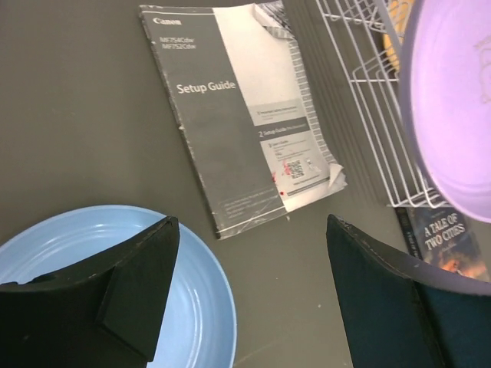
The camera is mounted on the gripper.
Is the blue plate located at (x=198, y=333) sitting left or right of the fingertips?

left

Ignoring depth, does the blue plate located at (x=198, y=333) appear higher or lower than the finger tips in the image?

lower

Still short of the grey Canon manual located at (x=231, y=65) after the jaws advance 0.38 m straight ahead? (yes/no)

no

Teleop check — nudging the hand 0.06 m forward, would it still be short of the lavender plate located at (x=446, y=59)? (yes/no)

yes

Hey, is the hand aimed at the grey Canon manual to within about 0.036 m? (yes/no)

no

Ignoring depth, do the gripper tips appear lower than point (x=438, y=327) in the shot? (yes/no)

no

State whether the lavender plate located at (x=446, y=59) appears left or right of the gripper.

right

